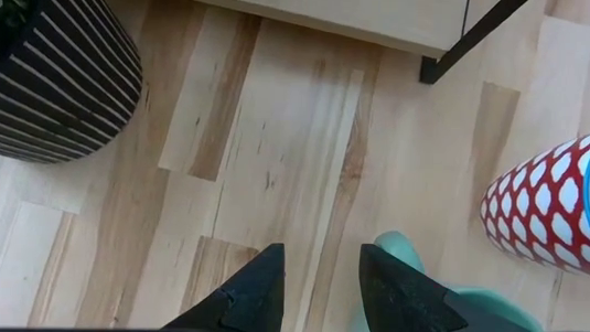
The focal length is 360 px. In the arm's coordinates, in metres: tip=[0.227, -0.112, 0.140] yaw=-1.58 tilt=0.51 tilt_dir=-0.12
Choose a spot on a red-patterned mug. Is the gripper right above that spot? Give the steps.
Red-patterned mug: at (562, 201)
Spot straight below the gripper: (297, 256)
Offset right in the picture ~ 0.129 m
Offset up in the picture ~ 0.027 m
Picture right, in the arm's axes = (cos(yaw), sin(yaw)) = (cos(-1.58), sin(-1.58)) = (-0.009, -1.000)
Picture up, in the arm's axes = (-sin(yaw), cos(yaw)) = (1.000, -0.009)
Move = offset right * picture right + offset up * picture up = 0.129 * (-0.009, -1.000) + 0.027 * (1.000, -0.009) = (0.026, -0.129) m
Target = tip + move = (0.227, -0.112) + (0.026, -0.129) = (0.253, -0.241) m
Length of the move = sqrt(0.026**2 + (-0.129)**2) = 0.132 m
Lined up (within 0.02 m)? 0.132 >= 0.02, so no
